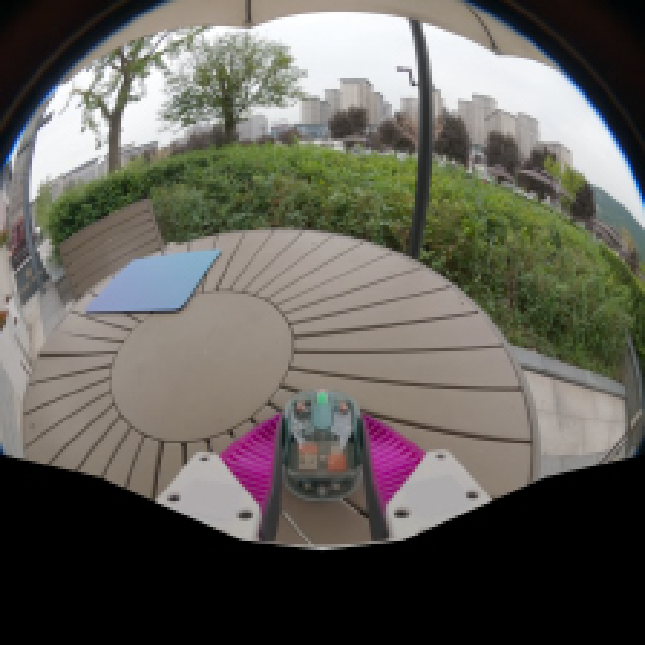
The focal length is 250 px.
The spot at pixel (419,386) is zero centimetres above the work surface.
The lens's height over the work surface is twenty centimetres.
